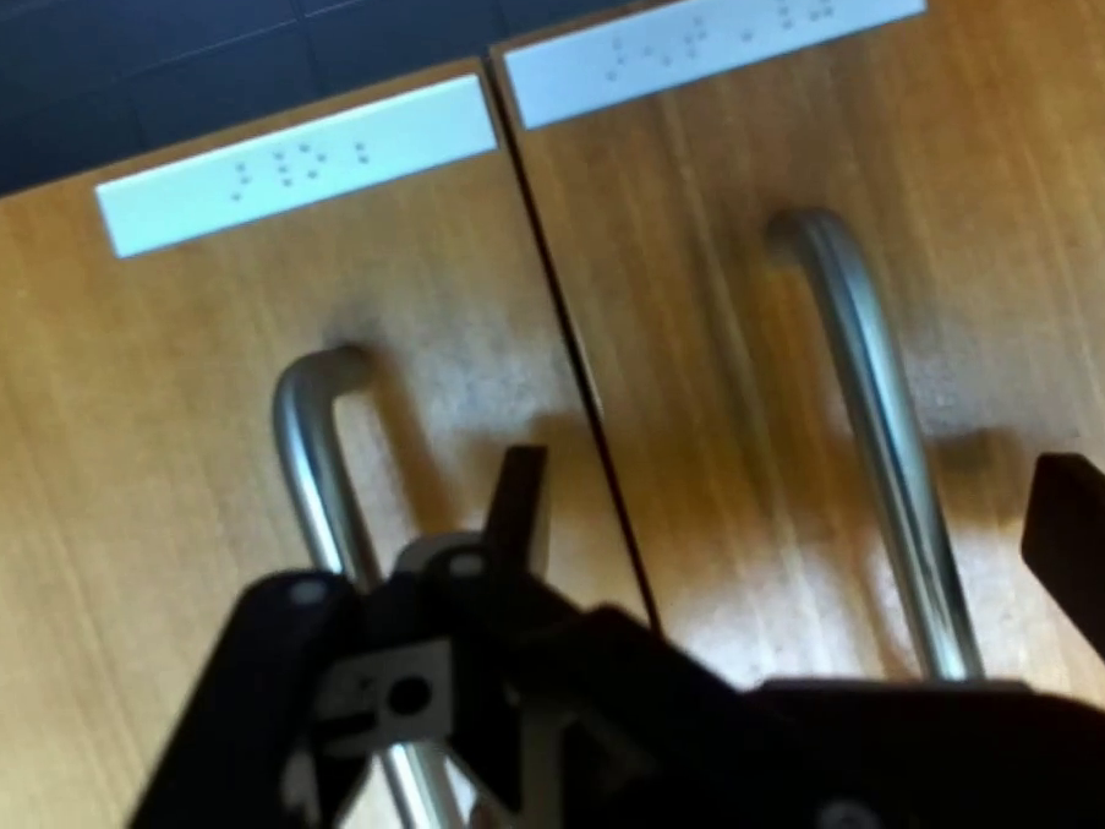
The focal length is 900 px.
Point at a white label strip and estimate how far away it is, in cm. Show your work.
Position in the image: (422, 129)
Opposite edges: (106, 222), (487, 110)
Apparent span = sqrt((487 - 106)^2 + (222 - 110)^2) = 397 px
Physical span: about 7.7 cm
Depth = focal length * physical span / apparent span = 900 * 7.7 / 397 = 17.5 cm
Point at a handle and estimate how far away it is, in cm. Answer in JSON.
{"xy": [808, 233], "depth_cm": 14.1}
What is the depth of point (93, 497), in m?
0.18
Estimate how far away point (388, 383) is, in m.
0.18
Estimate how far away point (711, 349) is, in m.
0.17
